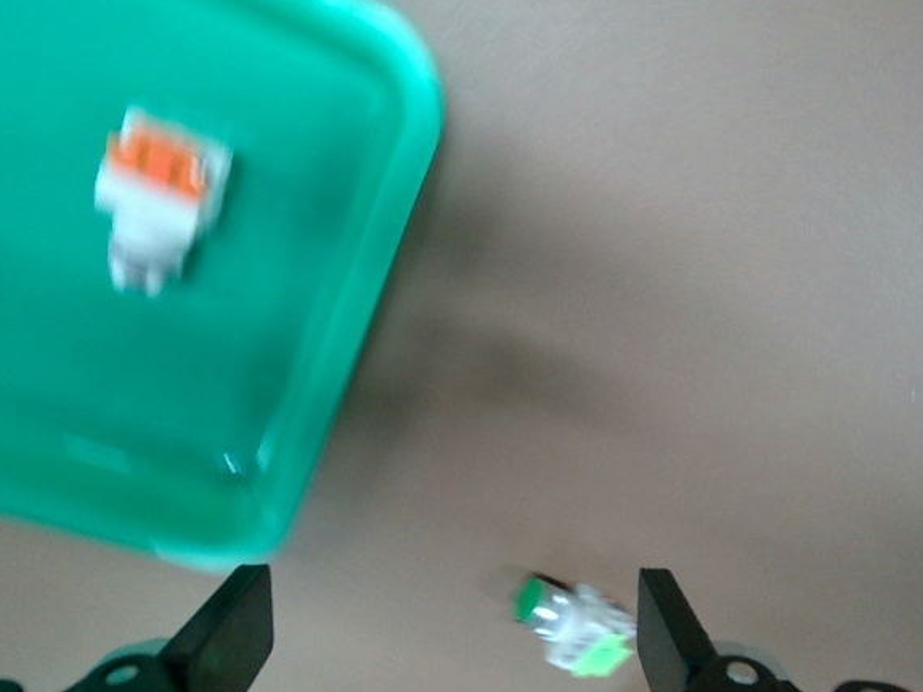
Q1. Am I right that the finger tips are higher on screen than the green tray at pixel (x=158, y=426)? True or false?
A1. False.

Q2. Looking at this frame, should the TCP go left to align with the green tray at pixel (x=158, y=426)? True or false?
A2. true

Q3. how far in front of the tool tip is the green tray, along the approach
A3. Something like 14.2 cm.

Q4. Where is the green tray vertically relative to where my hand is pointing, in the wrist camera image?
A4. It's 1.0 cm up.

